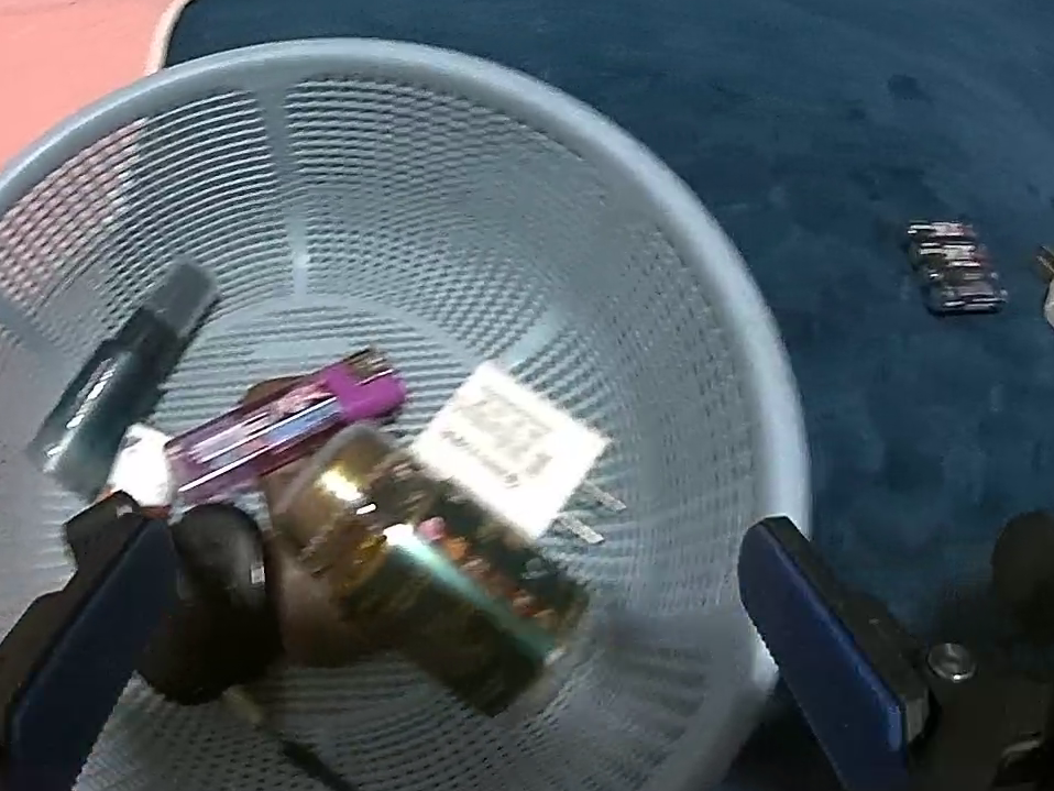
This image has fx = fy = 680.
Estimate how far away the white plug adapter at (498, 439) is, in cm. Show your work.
Real span ≈ 4.5 cm
Endpoints: (445, 403), (575, 492)
Apparent span = √((575 - 445)² + (492 - 403)²) = 158 px
Depth = focal length × real span / apparent span = 680 × 4.5 / 158 = 19.4 cm
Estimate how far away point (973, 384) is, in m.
0.231
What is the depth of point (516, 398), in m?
0.197
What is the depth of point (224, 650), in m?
0.163
